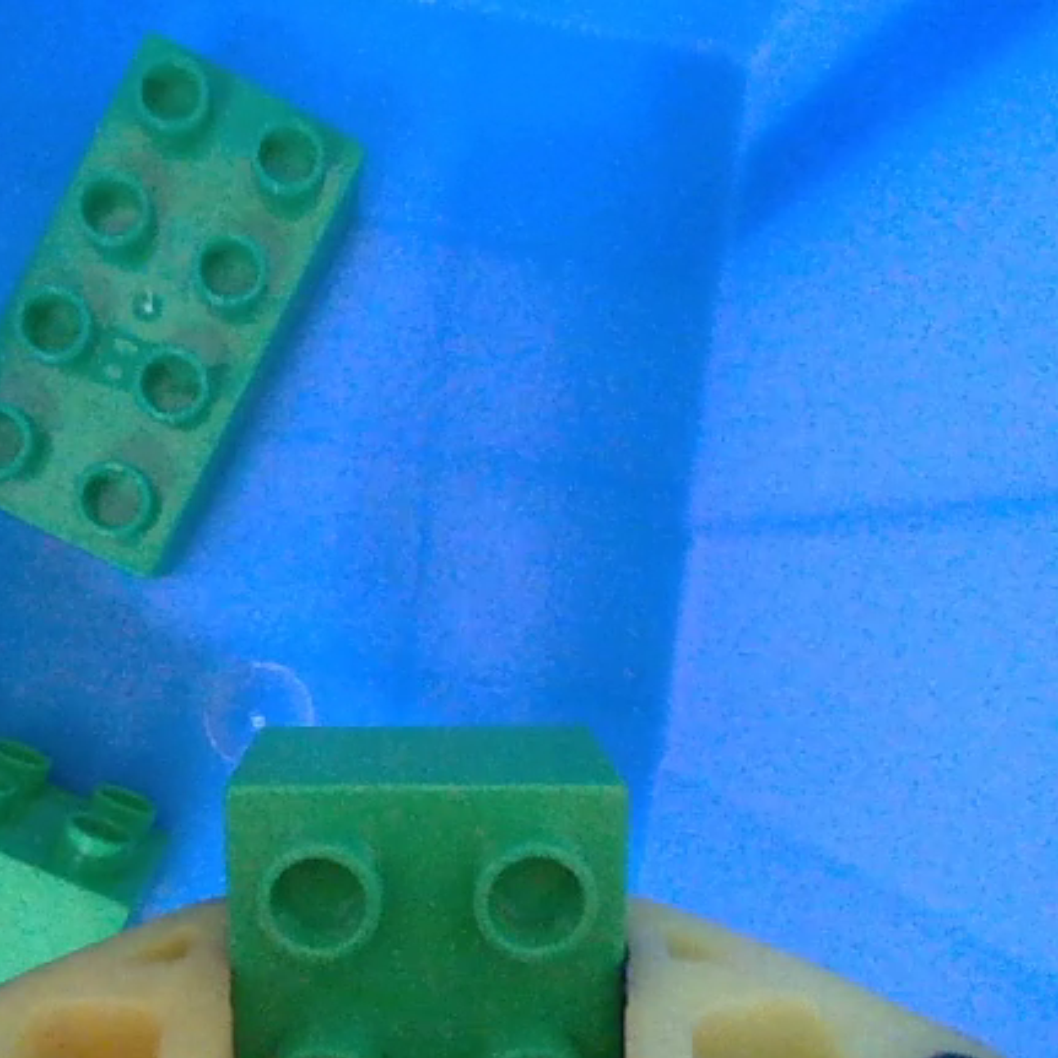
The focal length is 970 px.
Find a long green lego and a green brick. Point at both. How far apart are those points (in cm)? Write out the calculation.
Long green lego: at (207, 202), depth: about 12.3 cm
Green brick: at (425, 877), depth: about 7.3 cm
Gap across the image: about 7.6 cm
Depth gap = 12.3 - 7.3 = 5.0 cm
Total distance = sqrt(gap across the image^2 + depth gap^2) = sqrt(7.6^2 + 5.0^2) = 9.1 cm
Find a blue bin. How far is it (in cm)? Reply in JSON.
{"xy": [730, 411], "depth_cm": 14.4}
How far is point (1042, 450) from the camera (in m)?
0.082
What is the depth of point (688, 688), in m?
0.145
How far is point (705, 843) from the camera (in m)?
0.133
